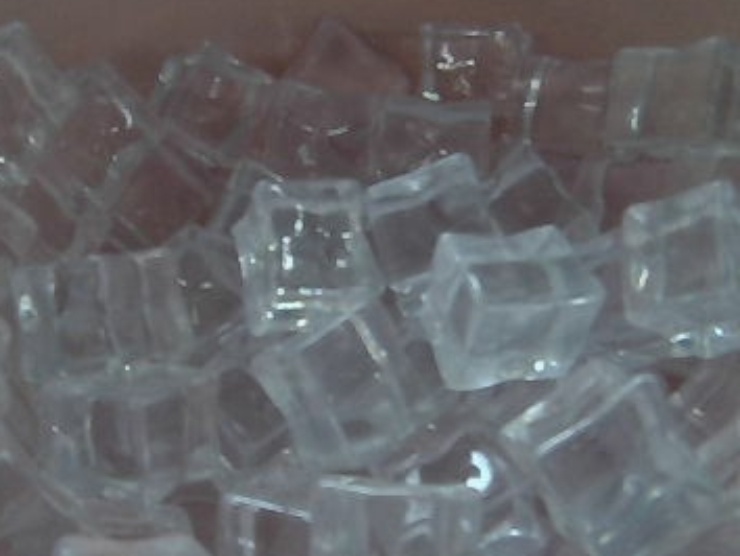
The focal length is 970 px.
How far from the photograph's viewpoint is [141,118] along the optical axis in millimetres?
220

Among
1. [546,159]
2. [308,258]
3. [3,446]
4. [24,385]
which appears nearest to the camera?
[3,446]

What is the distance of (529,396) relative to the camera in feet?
0.608

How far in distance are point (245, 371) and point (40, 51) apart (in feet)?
0.270

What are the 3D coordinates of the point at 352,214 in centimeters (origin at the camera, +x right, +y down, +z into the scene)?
(-0.4, -1.3, 19.8)

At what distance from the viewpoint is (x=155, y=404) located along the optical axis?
0.175 meters

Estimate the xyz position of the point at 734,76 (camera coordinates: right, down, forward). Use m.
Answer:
(0.075, -0.042, 0.213)

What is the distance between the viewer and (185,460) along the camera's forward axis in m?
0.178

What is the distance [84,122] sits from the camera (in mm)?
211

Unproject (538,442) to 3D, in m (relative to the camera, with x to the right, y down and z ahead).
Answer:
(0.029, 0.028, 0.169)

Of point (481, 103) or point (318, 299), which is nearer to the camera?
point (318, 299)

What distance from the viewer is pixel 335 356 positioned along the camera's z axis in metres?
0.184

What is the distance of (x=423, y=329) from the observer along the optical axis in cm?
19.0

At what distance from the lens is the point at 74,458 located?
173 millimetres

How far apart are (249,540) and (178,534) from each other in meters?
0.013

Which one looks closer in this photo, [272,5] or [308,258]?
[308,258]

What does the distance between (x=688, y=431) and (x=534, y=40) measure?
105 mm

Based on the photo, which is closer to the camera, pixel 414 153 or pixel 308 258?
pixel 308 258

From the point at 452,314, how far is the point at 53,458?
0.078 metres

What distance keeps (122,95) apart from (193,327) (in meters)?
0.060

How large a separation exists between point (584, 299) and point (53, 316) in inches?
3.91

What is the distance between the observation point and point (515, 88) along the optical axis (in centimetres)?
23.4

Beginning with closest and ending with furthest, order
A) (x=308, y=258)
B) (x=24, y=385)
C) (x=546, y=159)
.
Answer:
(x=24, y=385), (x=308, y=258), (x=546, y=159)
